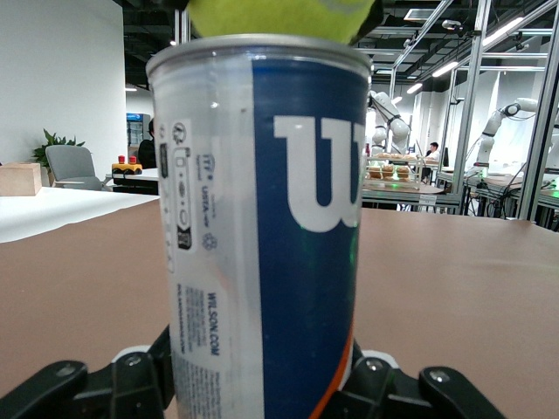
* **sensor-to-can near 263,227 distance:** 88 mm
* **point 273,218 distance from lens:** 88 mm
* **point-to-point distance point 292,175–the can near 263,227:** 15 mm
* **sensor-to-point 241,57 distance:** 80 mm
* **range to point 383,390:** 98 mm
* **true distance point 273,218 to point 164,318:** 325 mm
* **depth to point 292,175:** 87 mm
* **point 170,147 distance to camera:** 91 mm
